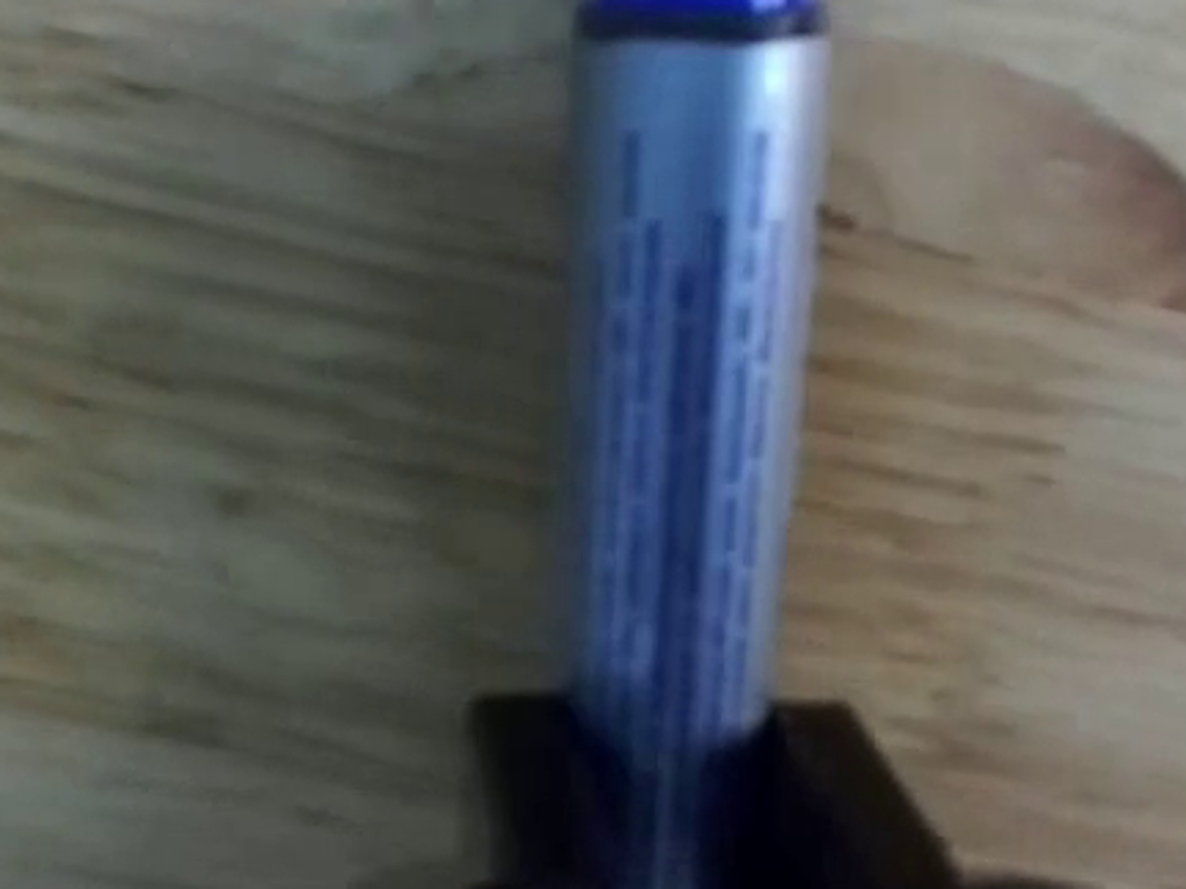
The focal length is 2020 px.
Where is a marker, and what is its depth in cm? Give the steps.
Pixel: (700, 39)
Endpoints: (571, 493), (791, 497)
Size in the image = sqrt((791 - 571)^2 + (497 - 493)^2) = 220 px
Real size: about 1.7 cm
Depth = focal length * real size / size in the image = 2020 * 1.7 / 220 = 15.6 cm
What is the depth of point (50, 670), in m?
0.18
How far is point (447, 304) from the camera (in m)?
0.17
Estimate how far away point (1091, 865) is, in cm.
18.7
